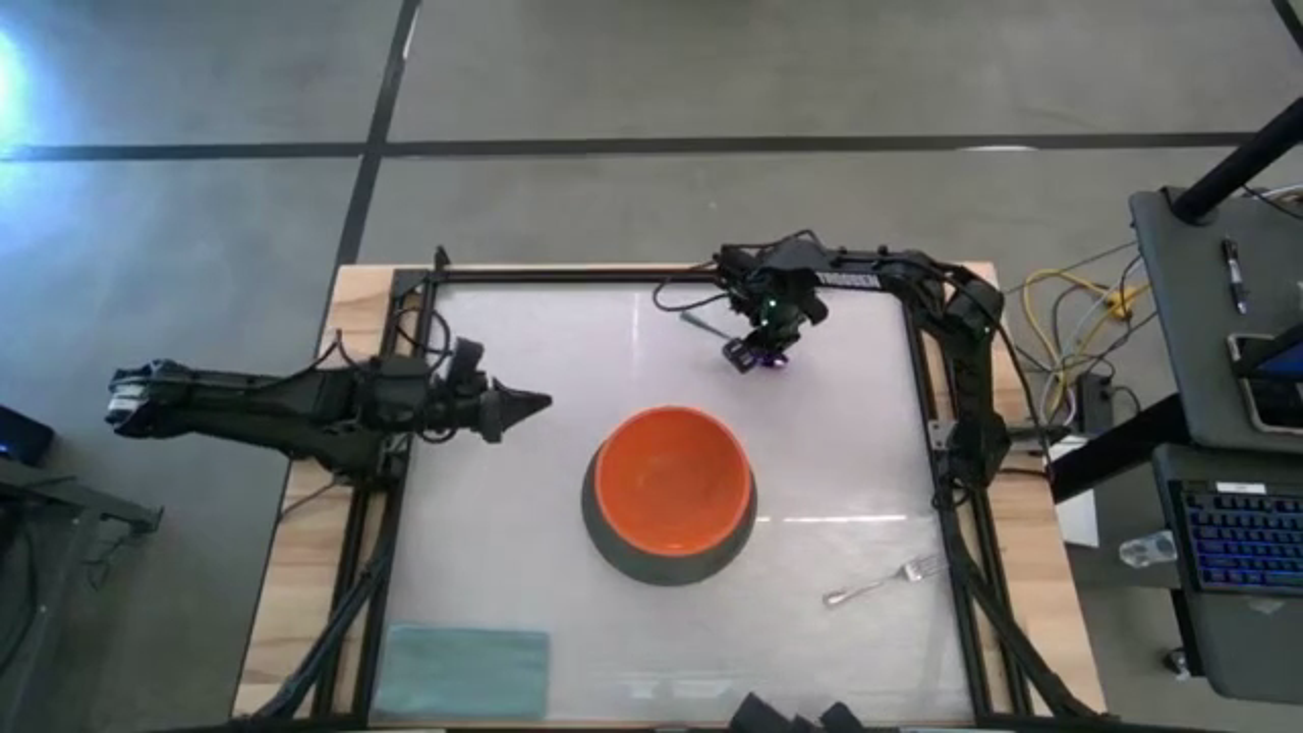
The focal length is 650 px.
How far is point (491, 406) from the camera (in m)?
0.724
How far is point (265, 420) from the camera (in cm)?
85.3
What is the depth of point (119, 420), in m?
0.758
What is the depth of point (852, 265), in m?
0.809
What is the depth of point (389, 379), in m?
0.689
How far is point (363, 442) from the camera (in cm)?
91.3
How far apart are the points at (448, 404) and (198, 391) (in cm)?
27.1
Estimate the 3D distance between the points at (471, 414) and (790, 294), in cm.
45.1
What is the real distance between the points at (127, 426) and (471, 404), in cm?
39.2
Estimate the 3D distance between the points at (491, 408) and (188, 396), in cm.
33.8
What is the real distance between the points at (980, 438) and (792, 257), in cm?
35.7
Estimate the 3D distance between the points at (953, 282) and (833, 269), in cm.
14.1
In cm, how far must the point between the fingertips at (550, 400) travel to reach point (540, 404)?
1.8
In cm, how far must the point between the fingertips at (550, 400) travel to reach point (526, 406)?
3.7
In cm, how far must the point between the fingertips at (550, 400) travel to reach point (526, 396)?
3.8
